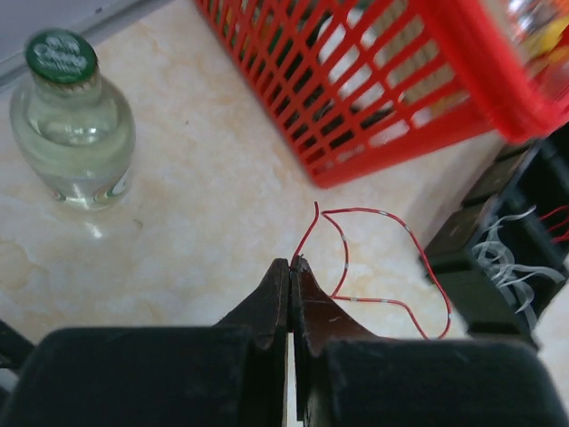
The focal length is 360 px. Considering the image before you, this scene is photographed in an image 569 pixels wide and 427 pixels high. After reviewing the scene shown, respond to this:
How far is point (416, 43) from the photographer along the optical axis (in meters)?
0.193

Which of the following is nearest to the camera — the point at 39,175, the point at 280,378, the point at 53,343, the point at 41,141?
the point at 53,343

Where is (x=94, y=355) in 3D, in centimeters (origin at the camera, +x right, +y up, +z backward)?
(-1.8, -1.3, -3.2)

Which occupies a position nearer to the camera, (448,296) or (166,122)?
(166,122)

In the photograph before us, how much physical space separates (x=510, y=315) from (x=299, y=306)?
38.0cm

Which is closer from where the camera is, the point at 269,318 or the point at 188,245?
the point at 269,318

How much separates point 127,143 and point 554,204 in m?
0.563

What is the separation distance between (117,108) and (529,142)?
1.599 ft

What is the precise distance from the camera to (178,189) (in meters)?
0.327

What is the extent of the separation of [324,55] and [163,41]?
17.8 centimetres

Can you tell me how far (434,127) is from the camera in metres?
0.225

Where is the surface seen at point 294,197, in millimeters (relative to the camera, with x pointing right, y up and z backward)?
(10, 17, -377)

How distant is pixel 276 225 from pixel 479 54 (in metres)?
0.236

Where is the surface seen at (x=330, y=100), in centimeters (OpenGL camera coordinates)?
(3.9, 9.5, -29.7)

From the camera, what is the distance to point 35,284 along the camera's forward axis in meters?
0.266

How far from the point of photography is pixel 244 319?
0.255ft

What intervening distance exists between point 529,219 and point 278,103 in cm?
32.6

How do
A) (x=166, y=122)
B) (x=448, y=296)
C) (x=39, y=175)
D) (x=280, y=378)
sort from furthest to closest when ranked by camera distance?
(x=448, y=296), (x=166, y=122), (x=39, y=175), (x=280, y=378)

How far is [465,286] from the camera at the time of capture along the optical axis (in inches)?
15.69

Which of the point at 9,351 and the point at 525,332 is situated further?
the point at 525,332

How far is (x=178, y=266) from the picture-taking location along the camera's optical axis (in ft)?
1.023

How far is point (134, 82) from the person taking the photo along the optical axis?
1.089 feet

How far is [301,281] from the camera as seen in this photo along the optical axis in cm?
10.5
